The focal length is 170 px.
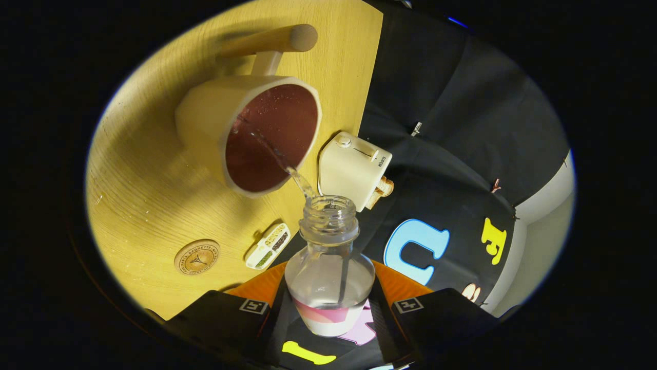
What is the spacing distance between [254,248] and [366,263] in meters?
0.315

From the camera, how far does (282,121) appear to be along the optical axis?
113 millimetres

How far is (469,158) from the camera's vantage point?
76.6 cm

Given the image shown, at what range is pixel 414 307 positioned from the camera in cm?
5.9

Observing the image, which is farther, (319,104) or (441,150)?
(441,150)

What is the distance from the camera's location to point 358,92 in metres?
0.449

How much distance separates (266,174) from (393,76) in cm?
99.6

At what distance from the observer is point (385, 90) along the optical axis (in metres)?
0.777

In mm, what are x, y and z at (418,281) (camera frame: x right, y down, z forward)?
(347, 414, 519)

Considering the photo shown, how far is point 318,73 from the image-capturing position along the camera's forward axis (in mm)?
224

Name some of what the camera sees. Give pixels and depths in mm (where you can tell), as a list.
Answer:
- small flat packet (268,246): 376 mm
- light wooden table (149,180)
- cream toaster (353,170): 376 mm
- round wooden coaster (197,256): 169 mm
- clear plastic bottle (329,261)
- cream cup (246,133)

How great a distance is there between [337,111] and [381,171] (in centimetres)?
21.6

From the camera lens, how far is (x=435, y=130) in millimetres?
797

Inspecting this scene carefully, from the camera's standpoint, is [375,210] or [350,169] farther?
[375,210]

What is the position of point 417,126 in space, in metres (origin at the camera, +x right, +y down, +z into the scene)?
(0.507, -0.452, 0.844)

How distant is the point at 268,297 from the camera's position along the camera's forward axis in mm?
79

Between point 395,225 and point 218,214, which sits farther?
point 395,225

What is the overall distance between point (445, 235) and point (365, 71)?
82.3 cm
